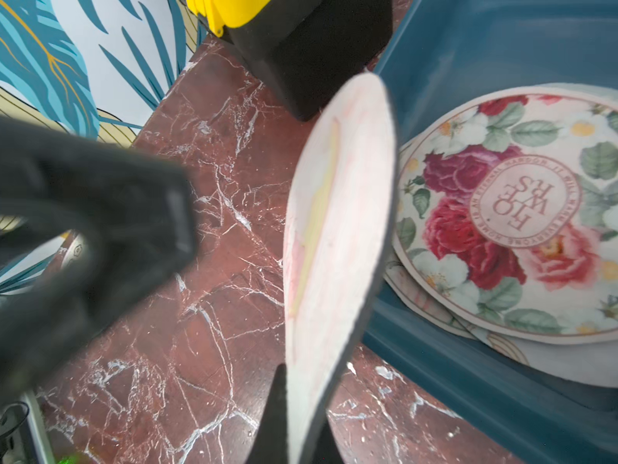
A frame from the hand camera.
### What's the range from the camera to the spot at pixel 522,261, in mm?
approx. 185 millimeters

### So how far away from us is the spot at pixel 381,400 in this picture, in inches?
approx. 8.1 inches

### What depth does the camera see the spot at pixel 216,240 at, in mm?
approx. 305 millimeters

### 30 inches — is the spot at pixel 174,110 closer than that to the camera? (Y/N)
Y

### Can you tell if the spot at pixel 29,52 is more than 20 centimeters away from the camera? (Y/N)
Y

